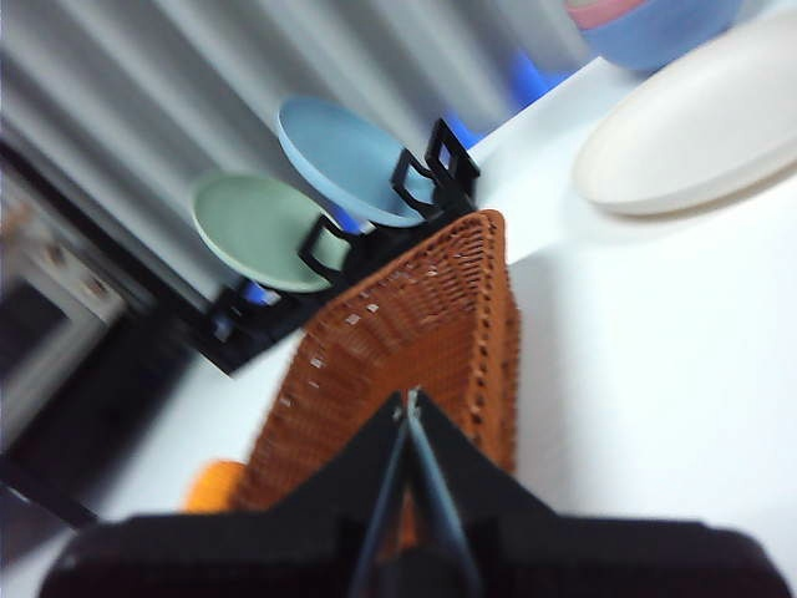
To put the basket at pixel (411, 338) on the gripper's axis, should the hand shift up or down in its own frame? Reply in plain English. In the tool frame, the vertical direction toward the basket at pixel (411, 338) is down.
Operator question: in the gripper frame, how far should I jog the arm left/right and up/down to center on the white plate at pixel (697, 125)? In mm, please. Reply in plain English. To line the gripper up with the white plate at pixel (697, 125) in its own frame, it should move 205 millimetres to the right and 41 millimetres up.
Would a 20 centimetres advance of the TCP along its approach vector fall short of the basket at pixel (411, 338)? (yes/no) yes
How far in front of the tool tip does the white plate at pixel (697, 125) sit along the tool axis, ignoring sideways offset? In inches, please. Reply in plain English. The approach depth from the fingertips to the white plate at pixel (697, 125) is about 12.3 inches.
